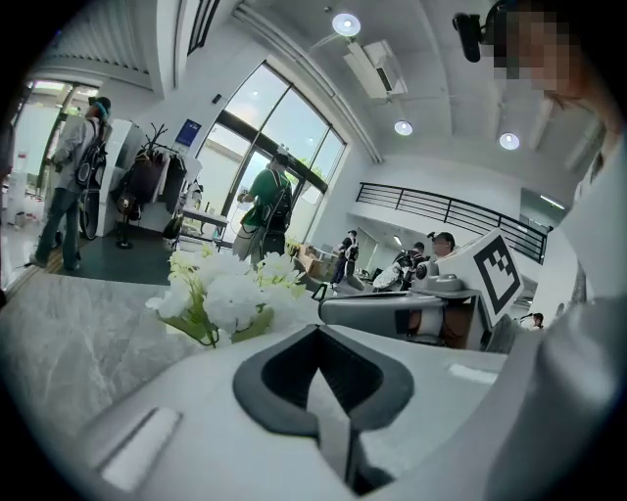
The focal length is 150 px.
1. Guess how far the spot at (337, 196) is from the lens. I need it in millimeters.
~4756 millimeters
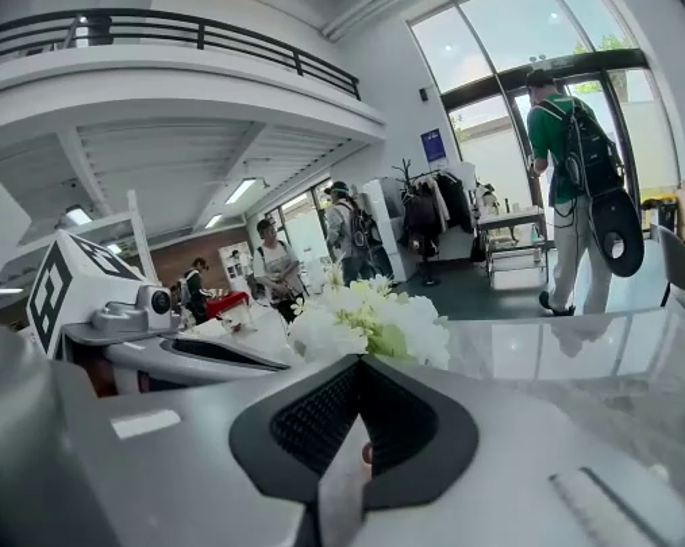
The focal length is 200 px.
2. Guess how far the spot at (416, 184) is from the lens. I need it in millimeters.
~2768 millimeters
